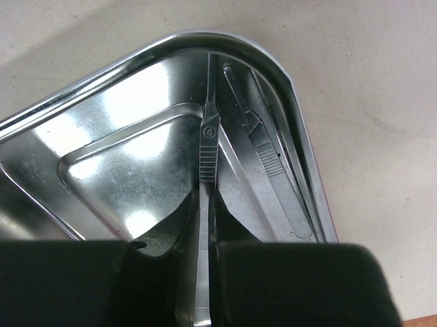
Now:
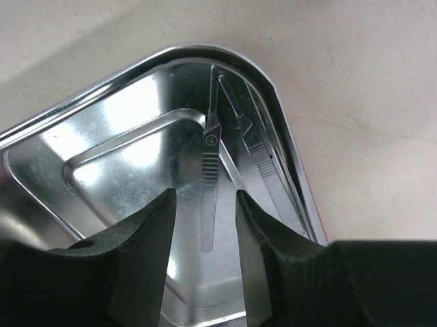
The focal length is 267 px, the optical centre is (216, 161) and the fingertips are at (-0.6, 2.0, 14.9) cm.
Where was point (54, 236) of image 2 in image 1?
[50, 236]
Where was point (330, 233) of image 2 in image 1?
[339, 235]
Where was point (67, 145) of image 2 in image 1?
[61, 141]
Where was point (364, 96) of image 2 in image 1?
[384, 92]
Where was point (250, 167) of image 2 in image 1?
[256, 166]
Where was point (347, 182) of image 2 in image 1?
[360, 183]
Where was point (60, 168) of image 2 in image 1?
[55, 165]
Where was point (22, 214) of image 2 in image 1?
[16, 213]
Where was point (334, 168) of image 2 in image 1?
[347, 168]
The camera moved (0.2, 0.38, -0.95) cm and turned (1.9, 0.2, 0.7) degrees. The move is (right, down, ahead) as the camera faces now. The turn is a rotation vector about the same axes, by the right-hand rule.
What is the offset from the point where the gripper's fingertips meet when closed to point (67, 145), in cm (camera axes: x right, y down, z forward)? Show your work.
In image 1: (61, 141)
Lens distortion: small
Corrected for the turn = (61, 141) rotated by (-1.9, -0.2, -0.7) degrees = (60, 152)
Disparity in x = 60 - 67 = -7 px, too small to triangulate
Depth ~ 14.1 cm
Right of the camera = (x - centre x) * depth / focal length = (67 - 216) * 14.1 / 267 = -7.9 cm
Down from the camera = (y - centre y) * depth / focal length = (145 - 161) * 14.1 / 267 = -0.8 cm
Offset = (right, down, depth) - fingertips = (-7.9, -0.8, 14.1) - (-0.6, 2.0, 14.9) = (-7.3, -2.8, -0.8) cm
Is that point where the fingertips would close? no
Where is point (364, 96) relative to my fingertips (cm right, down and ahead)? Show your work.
In image 1: (384, 92)
Lens distortion: small
Corrected for the turn = (384, 92) rotated by (-1.9, -0.2, -0.7) degrees = (381, 99)
Disparity in x = 381 - 364 = 17 px
Pixels from centre = 381 - 216 = 165 px
Depth = (focal length * move right - pixels from centre * move ahead) / disparity = (267 * 0.2 - 165 * (-0.95)) / 17 = (53.4 - (-156.75)) / 17 = 210.15 / 17 = 12.4 cm
Right of the camera ~ 7.0 cm
Down from the camera ~ -3.1 cm
Offset = (right, down, depth) - fingertips = (7.0, -3.1, 12.4) - (-0.6, 2.0, 14.9) = (7.6, -5.1, -2.5) cm
Is that point where the fingertips would close? no
